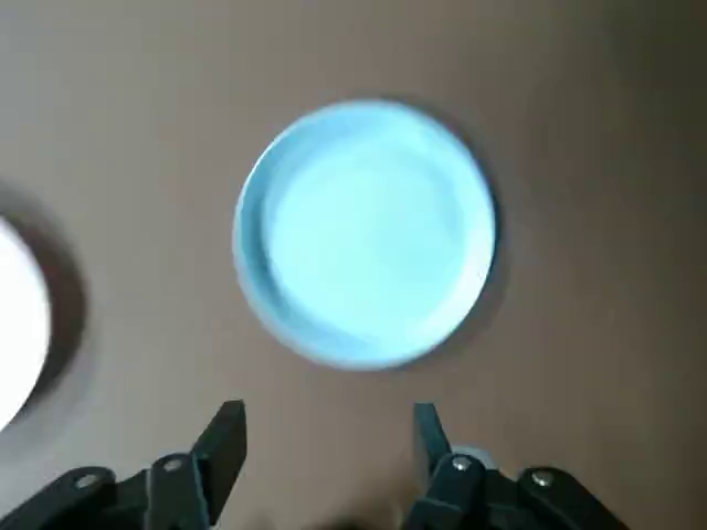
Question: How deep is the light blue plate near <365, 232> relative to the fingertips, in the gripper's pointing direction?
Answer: 6.8 inches

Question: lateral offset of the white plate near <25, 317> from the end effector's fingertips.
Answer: 8.5 inches left

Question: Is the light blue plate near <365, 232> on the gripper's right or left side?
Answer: right

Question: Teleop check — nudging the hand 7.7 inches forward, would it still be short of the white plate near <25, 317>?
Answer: no

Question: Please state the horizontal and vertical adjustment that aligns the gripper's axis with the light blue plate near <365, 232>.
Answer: 0.6 inches right, 2.4 inches up

